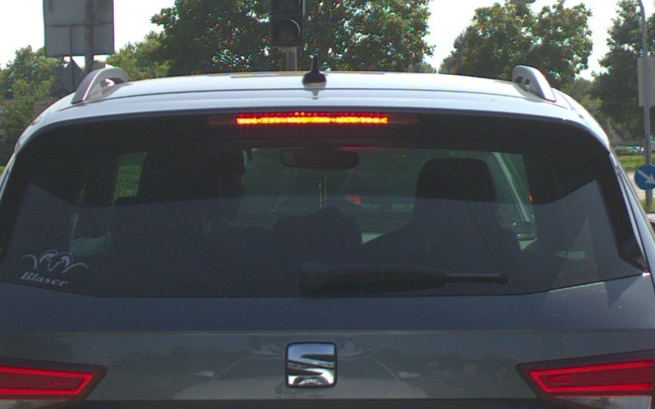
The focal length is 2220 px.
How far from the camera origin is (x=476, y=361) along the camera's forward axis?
396 cm

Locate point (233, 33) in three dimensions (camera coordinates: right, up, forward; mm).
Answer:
(-2965, 5354, 69839)

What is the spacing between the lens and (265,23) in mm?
66863

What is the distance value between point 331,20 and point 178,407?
206 feet

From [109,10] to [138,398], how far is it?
1909 inches

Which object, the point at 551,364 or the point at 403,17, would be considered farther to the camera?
the point at 403,17

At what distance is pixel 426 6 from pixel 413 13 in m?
2.16

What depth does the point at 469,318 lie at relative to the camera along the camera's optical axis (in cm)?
400

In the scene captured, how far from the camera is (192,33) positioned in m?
68.1

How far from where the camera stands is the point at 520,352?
4.00 meters

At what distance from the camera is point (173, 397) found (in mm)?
3983

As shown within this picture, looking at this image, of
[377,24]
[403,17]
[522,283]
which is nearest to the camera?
[522,283]

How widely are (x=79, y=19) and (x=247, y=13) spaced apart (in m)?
14.5

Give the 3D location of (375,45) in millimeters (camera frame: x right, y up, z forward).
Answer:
(1471, 4846, 67731)

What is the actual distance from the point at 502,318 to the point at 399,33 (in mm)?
64671

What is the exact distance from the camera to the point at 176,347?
13.0ft

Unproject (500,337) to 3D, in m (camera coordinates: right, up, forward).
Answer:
(0.32, -0.24, 4.06)

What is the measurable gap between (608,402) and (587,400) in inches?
3.1

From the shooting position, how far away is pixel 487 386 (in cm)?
397

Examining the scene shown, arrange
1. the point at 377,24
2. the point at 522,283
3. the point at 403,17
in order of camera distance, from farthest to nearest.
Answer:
the point at 377,24
the point at 403,17
the point at 522,283

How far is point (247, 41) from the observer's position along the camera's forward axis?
68.6 meters

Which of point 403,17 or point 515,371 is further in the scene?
point 403,17
